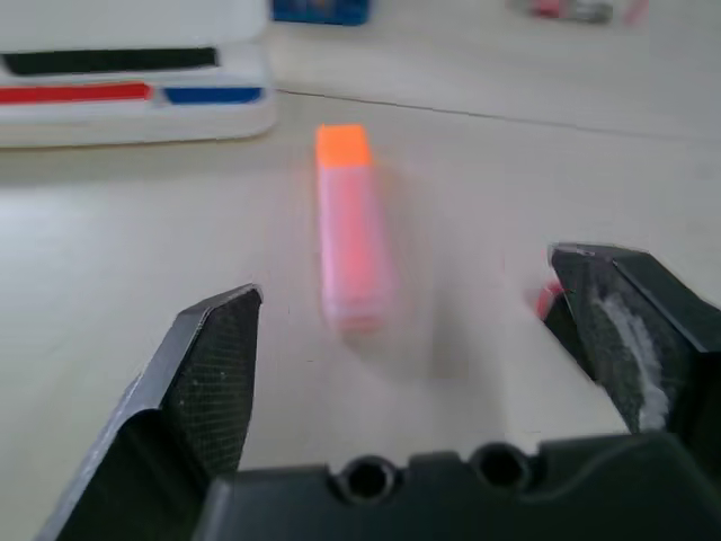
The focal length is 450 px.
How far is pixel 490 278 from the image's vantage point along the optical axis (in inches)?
7.30

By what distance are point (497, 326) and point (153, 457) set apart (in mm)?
135

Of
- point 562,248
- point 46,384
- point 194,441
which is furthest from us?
point 46,384

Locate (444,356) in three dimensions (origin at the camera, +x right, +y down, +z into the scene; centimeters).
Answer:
(3.1, 3.0, 15.6)

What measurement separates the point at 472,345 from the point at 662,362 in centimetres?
9.9

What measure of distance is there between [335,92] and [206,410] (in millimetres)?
248

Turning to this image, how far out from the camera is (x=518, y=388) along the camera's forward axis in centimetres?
15.2

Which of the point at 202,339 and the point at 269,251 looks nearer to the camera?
the point at 202,339

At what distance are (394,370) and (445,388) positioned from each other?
0.018m

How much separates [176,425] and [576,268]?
3.07 inches

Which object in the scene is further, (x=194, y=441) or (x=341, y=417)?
(x=341, y=417)

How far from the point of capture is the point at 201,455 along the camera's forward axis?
68 mm

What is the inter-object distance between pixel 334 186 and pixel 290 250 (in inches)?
1.51

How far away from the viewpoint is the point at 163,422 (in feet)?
0.199

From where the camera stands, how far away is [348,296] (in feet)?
0.541

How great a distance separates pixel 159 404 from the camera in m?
0.060

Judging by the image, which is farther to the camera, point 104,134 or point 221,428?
point 104,134

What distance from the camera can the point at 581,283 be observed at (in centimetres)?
8.7

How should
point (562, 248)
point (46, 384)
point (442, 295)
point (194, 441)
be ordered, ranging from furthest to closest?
point (442, 295) > point (46, 384) > point (562, 248) > point (194, 441)

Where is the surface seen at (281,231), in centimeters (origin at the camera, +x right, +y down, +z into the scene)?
(-3.1, -1.6, 18.7)

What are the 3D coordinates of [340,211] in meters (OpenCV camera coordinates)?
(-0.006, -0.025, 0.188)

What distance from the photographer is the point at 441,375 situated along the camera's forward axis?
151 mm

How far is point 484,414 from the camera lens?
0.472 feet
